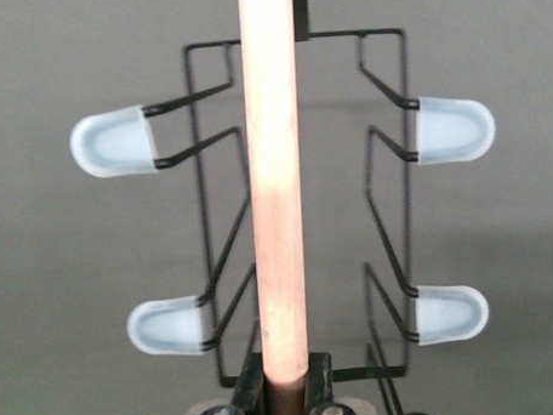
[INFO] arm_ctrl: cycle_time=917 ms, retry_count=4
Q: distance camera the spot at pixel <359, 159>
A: 45.0 centimetres
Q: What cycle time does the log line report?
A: The log line reports a cycle time of 917 ms.
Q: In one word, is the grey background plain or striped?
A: Plain
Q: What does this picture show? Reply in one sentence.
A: A pale wooden rod runs down the middle of the view in front of a black wire frame with whitish rounded caps on its prongs, against a grey background.
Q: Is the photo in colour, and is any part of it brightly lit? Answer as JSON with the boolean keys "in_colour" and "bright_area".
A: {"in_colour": true, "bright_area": true}
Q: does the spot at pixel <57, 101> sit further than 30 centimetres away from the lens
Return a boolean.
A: true
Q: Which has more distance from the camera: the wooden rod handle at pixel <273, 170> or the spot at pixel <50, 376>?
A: the spot at pixel <50, 376>
